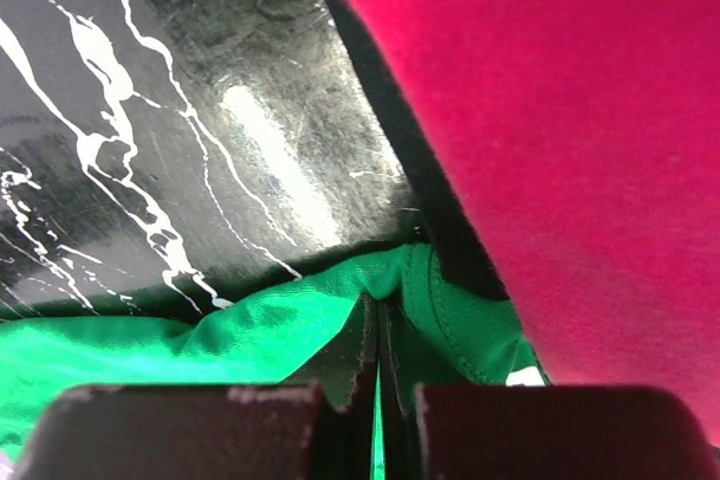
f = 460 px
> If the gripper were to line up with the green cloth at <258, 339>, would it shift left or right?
left
